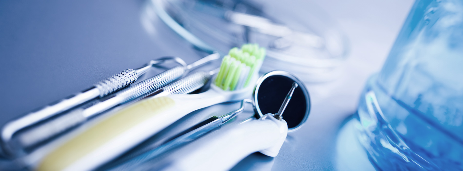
Query: Camera distance of the green toothbrush bristle?
Result: Maybe 11.7 cm.
Query: Find the distance between the round mirror head and the camera.
Result: The camera is 12.4 cm from the round mirror head.
Query: What's farther from the viewpoint: point <433, 100> or point <133, 127>?
Result: Point <433, 100> is deeper.
Query: What distance is point <449, 8> from the camera at?
Result: Its depth is about 11.3 cm.
Query: I want to know how far the green toothbrush bristle seen at <240, 67> is from the round mirror head seen at <277, 94>.
Result: Somewhere around 1.9 cm.
Query: I want to know how far point <263, 138> is from the camera.
Result: It's about 10.0 cm away.
